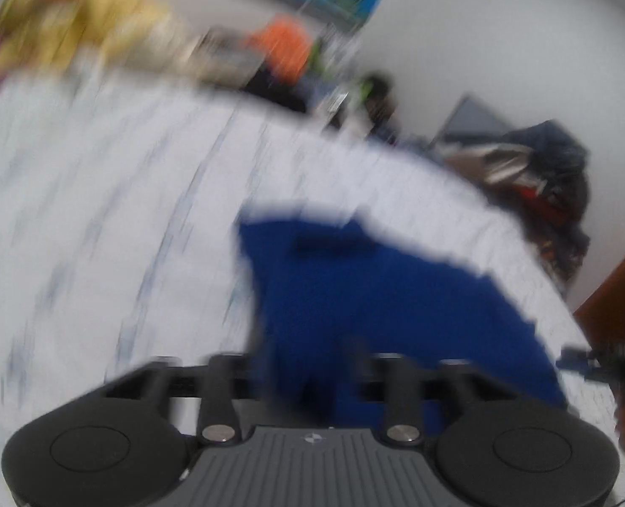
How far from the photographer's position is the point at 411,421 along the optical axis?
0.208 ft

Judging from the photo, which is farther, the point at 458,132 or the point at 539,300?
the point at 458,132

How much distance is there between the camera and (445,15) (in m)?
2.096

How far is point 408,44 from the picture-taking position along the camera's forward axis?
96.38 inches

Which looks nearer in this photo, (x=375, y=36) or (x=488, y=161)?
(x=488, y=161)

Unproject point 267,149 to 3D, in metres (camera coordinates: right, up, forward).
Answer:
(-0.073, 0.171, 0.494)

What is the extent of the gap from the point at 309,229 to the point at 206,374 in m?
0.258

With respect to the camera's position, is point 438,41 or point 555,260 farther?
point 438,41

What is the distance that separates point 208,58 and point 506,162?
1.647 meters

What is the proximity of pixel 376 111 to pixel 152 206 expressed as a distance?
107.54 inches

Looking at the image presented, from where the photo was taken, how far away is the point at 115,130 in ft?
1.125

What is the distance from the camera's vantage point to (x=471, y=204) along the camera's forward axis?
32.99 inches

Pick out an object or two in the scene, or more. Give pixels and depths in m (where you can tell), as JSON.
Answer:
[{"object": "blue garment", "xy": [380, 297]}, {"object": "white patterned bed sheet", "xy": [104, 195], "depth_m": 0.254}]

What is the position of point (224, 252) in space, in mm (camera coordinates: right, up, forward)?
(-78, 2, 272)

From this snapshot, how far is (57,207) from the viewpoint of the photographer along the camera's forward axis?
215 millimetres

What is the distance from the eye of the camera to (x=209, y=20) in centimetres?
158.2

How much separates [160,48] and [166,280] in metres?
0.617

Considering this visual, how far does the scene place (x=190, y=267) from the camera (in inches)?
9.54
